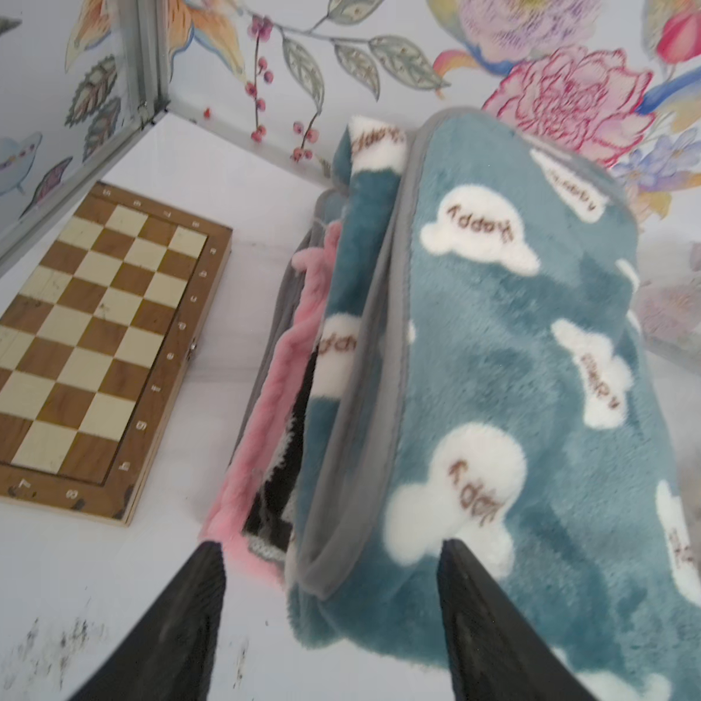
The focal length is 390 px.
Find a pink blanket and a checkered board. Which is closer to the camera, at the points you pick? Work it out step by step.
Pink blanket: at (314, 261), depth ≈ 33.4 cm
Checkered board: at (45, 427), depth ≈ 24.4 cm
Comparison: 24.4 < 33.4
Closer: checkered board
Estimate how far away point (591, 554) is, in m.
0.177
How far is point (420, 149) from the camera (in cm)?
24.3
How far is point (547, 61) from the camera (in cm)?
37.2
